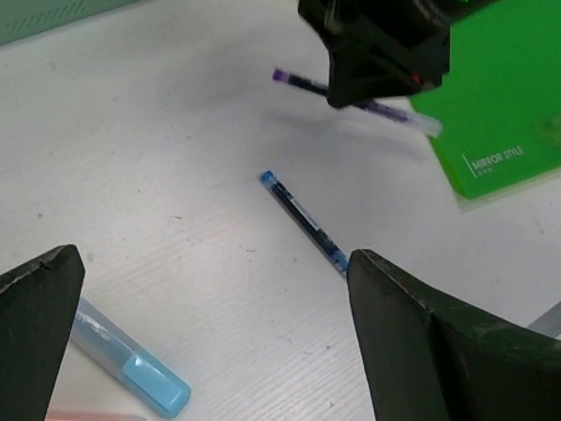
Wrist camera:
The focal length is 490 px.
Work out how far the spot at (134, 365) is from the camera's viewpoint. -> 29.5 cm
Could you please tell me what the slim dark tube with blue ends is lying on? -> A white surface
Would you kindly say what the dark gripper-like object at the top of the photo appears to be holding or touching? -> A thin purple-tipped stick
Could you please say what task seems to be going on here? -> Picking up small items
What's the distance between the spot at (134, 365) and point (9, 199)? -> 14.1 cm
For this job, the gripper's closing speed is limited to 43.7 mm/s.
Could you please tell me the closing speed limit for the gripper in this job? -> The gripper's closing speed is limited to 43.7 mm/s.
